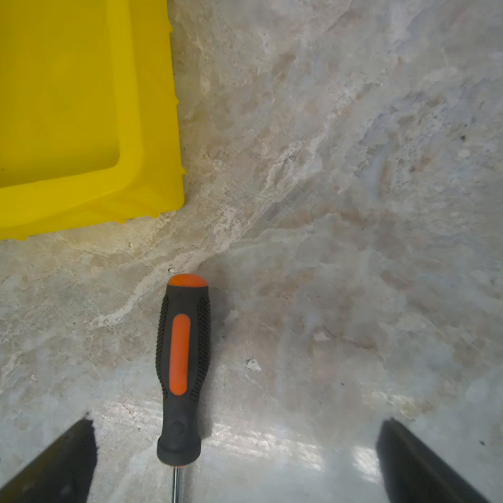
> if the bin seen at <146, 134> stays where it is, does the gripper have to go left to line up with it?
Yes.
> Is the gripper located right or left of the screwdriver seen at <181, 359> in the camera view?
Right.
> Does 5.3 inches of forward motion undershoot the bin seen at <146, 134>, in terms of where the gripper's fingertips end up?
No.
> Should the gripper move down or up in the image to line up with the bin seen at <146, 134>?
Up.
